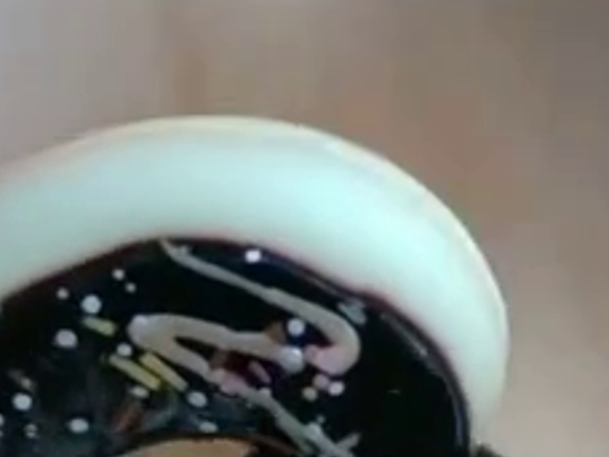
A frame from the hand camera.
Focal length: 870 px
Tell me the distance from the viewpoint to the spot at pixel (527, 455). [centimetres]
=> 14cm
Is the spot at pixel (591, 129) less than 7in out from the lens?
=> yes
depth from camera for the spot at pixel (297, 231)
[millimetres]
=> 83mm
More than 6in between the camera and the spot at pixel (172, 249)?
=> no
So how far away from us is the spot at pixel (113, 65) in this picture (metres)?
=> 0.14m
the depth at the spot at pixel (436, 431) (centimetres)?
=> 8cm
